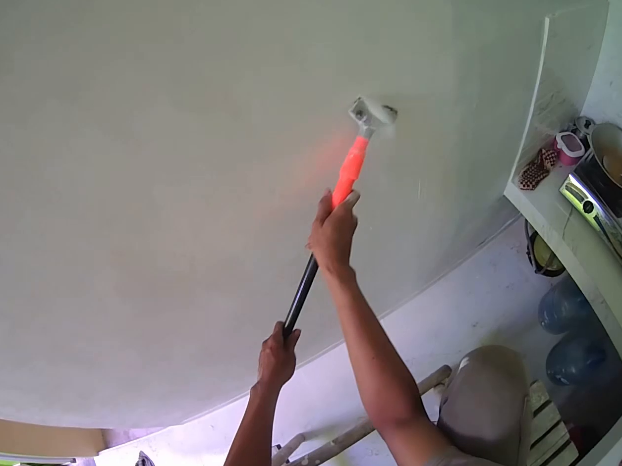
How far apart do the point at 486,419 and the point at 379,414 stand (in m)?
0.162

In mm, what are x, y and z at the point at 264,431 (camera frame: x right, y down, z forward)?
(-73, 316, 407)

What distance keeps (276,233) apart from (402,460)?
0.450m

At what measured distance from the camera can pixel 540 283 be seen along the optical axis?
138.2 cm

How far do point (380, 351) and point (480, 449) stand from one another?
0.672 feet

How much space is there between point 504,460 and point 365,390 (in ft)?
0.761

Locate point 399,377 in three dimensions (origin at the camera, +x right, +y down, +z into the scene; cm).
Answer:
(12.4, 20.1, 38.0)

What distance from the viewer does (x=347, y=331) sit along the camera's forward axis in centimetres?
43.8

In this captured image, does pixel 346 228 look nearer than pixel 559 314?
Yes

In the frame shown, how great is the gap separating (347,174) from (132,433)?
2757 millimetres

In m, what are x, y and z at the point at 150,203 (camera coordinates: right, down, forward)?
(-0.244, -0.046, 0.417)

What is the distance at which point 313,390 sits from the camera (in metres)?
1.560

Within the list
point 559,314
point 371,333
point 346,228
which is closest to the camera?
point 371,333

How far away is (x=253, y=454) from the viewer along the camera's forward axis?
35.4cm

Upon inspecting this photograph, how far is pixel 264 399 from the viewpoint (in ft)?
1.478

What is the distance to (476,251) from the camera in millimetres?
1671

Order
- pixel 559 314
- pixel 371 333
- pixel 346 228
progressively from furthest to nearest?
1. pixel 559 314
2. pixel 346 228
3. pixel 371 333

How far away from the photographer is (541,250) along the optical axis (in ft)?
4.610

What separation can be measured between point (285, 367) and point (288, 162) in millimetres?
355

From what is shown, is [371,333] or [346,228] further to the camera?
[346,228]

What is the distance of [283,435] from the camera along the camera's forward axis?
1.513 metres

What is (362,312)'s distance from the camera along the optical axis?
1.427 feet
